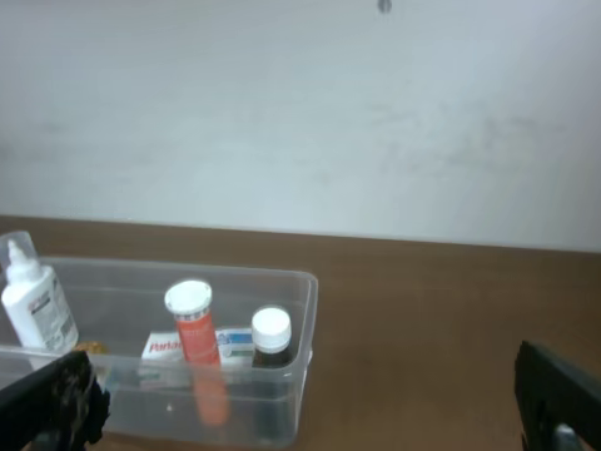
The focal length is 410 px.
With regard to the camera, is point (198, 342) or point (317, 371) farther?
point (317, 371)

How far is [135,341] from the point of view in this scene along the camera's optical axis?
17.94 inches

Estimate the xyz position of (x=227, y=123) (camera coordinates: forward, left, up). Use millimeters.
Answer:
(624, 114, 158)

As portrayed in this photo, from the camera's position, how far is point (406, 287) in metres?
0.544

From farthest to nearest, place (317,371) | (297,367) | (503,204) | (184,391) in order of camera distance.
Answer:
(503,204) → (317,371) → (184,391) → (297,367)

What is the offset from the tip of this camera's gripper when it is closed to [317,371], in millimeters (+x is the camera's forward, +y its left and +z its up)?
(324, -20, -116)

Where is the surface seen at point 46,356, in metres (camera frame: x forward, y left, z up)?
(0.301, 0.193, -0.100)

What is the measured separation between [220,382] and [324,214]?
402mm

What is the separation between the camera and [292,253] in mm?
625

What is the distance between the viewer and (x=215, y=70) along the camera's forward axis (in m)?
0.591

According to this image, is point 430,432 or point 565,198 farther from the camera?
point 565,198

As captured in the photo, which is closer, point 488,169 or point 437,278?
point 437,278

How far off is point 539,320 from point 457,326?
9.9 centimetres

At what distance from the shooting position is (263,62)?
0.576 meters

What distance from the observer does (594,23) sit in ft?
1.637

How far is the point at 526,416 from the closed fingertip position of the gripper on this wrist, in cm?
5.4

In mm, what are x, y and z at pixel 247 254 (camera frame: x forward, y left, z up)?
(622, 82, -45)

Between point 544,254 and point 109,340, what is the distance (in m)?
0.607

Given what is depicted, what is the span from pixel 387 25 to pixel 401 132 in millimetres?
144

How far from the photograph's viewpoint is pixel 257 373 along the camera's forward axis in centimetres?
29.0

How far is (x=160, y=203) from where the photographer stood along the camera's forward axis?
2.317ft

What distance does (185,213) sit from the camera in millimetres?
708

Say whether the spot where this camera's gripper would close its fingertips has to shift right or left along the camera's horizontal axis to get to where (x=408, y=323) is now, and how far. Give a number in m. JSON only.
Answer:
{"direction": "right", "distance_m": 0.130}

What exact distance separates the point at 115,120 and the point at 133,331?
1.200 ft

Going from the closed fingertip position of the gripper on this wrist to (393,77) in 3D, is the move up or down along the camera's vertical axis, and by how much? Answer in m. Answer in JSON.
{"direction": "up", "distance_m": 0.239}

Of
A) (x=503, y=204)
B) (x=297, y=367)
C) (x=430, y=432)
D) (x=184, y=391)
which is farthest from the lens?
(x=503, y=204)

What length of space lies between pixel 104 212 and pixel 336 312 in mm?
484
